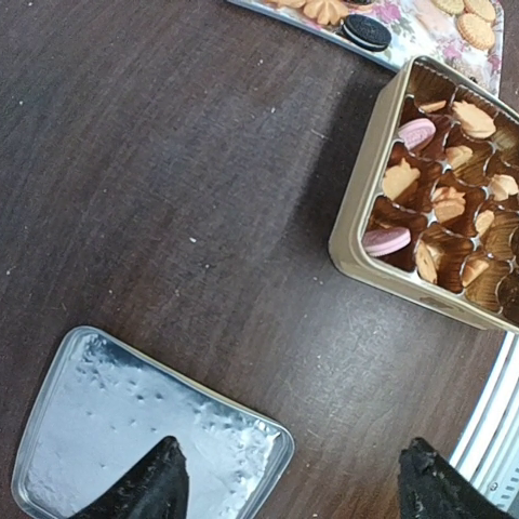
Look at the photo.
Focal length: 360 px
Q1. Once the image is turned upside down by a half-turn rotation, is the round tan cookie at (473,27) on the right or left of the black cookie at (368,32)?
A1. Left.

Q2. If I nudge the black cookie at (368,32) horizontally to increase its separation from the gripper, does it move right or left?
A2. Right.

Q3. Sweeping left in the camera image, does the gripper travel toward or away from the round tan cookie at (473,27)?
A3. Away from.

